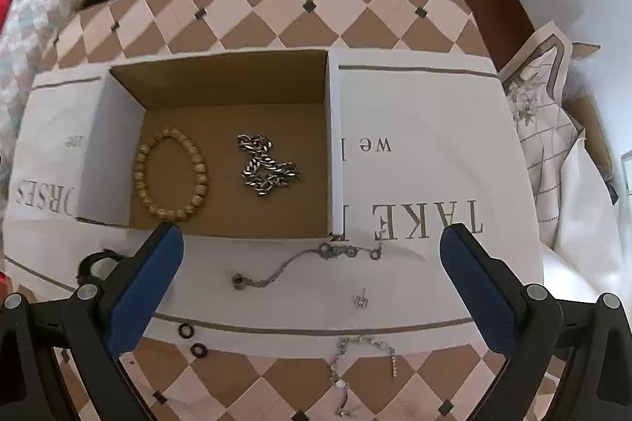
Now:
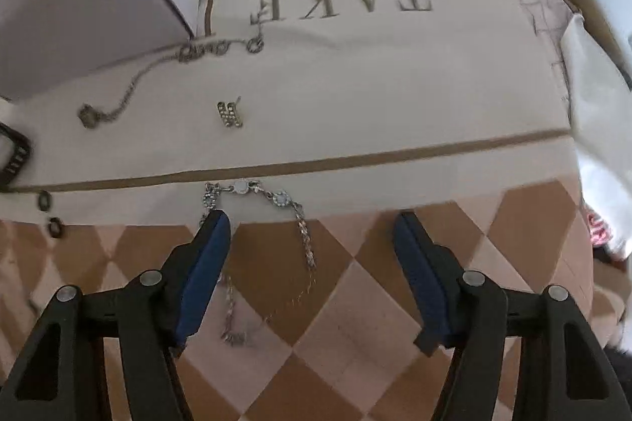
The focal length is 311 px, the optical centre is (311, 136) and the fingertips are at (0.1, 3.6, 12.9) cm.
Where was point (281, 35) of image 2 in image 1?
[394, 250]
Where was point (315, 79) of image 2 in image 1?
[411, 280]
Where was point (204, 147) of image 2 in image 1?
[339, 317]
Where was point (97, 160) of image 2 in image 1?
[250, 314]
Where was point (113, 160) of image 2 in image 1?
[266, 316]
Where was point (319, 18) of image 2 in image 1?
[417, 239]
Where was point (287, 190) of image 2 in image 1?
[388, 341]
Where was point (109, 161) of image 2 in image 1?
[262, 316]
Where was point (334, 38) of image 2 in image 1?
[425, 255]
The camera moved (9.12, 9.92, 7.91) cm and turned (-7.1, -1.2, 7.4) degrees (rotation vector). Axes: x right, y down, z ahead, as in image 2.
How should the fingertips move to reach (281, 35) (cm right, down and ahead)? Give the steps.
In image 1: (394, 250)
Lens distortion: too large to triangulate
Estimated depth ~ 14.8 cm
Right of the camera ~ -1.5 cm
Down from the camera ~ -5.0 cm
Offset = (right, down, depth) - fingertips = (-1.5, -5.0, 14.8) - (0.1, 3.6, 12.9) = (-1.6, -8.6, 1.9) cm
Is that point where the fingertips would close? no
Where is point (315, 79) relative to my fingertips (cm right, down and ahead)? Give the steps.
In image 1: (411, 280)
Lens distortion: too large to triangulate
Estimated depth ~ 14.1 cm
Right of the camera = (x - centre x) * depth / focal length = (315 - 311) * 14.1 / 311 = 0.2 cm
Down from the camera = (y - centre y) * depth / focal length = (79 - 136) * 14.1 / 311 = -2.6 cm
Offset = (right, down, depth) - fingertips = (0.2, -2.6, 14.1) - (0.1, 3.6, 12.9) = (0.1, -6.2, 1.2) cm
Is that point where the fingertips would close? no
